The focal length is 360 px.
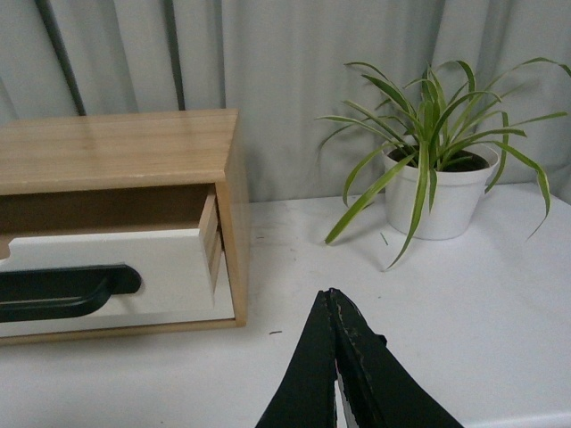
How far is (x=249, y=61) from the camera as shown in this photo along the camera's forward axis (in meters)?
0.541

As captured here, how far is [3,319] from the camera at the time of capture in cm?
24.8

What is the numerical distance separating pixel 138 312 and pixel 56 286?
6.5cm

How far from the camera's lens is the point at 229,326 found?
440mm

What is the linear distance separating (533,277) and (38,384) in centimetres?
63.7

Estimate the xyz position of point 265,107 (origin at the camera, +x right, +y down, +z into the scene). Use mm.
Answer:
(-34, -183, 586)

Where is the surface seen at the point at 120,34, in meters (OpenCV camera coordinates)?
(-0.235, -0.263, 0.502)

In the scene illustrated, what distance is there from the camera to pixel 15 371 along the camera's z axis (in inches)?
15.61

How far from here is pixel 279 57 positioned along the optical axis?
1.794 feet

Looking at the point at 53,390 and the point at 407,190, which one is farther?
the point at 407,190

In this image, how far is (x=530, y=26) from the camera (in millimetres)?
541

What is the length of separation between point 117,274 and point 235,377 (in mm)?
188

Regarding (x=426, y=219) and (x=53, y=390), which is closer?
(x=53, y=390)

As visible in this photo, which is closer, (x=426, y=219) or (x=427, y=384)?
(x=427, y=384)

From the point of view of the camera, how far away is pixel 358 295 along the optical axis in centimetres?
48.2

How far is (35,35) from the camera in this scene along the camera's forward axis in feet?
1.643

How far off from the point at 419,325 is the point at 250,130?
1.305 ft
